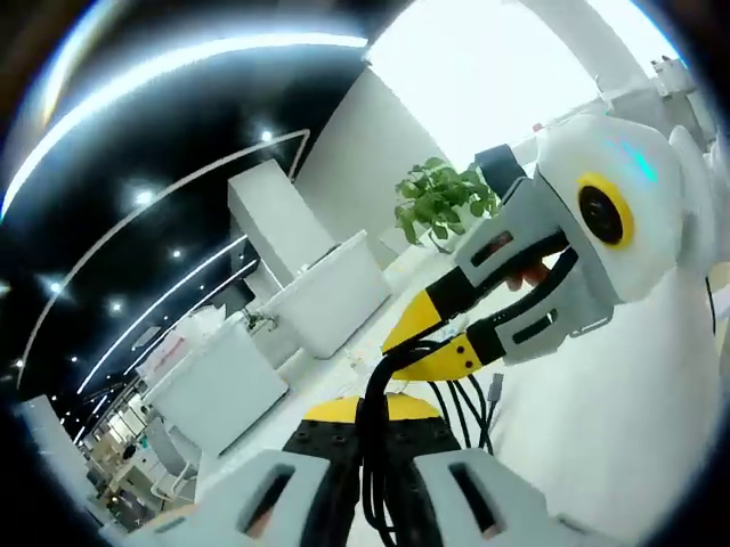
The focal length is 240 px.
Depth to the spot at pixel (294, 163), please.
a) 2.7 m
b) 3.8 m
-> b)
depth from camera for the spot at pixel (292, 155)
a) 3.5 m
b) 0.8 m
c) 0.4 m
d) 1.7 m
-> a)
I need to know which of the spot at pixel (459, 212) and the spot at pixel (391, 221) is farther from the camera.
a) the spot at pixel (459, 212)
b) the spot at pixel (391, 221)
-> b)
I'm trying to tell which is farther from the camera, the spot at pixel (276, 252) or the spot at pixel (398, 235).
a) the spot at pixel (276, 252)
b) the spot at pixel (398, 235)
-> a)
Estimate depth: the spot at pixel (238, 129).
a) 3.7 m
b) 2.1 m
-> b)
